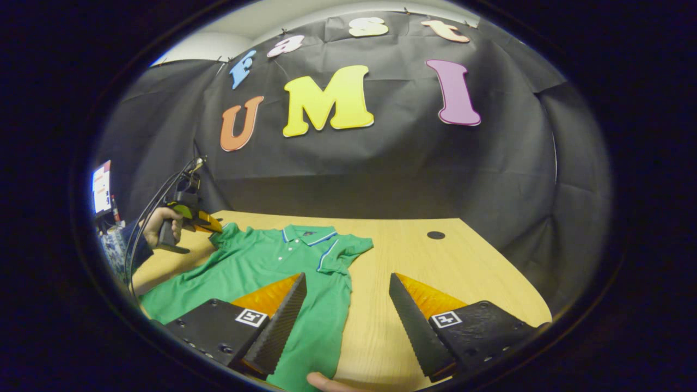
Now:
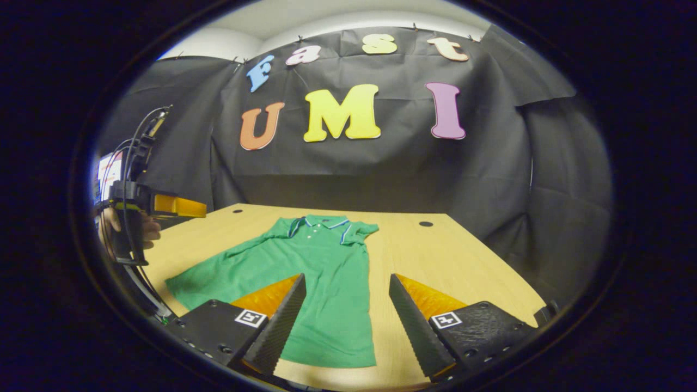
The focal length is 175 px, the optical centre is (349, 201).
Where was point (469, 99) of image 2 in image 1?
[479, 80]
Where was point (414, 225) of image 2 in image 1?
[420, 236]
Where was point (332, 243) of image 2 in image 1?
[307, 269]
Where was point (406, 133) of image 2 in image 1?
[406, 119]
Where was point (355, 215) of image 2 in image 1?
[347, 224]
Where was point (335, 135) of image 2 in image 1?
[318, 126]
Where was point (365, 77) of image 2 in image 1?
[353, 59]
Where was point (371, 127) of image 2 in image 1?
[361, 114]
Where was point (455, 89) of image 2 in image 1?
[462, 68]
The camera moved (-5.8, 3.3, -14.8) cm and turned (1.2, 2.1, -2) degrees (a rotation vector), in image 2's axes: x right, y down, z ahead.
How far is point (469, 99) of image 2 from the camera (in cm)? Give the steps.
Match in image 1: (479, 80)
Lens distortion: too large to triangulate
Depth ≈ 51.5 cm
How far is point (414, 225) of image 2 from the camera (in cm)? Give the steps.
Match in image 1: (420, 236)
Lens distortion: too large to triangulate
Depth ≈ 60.3 cm
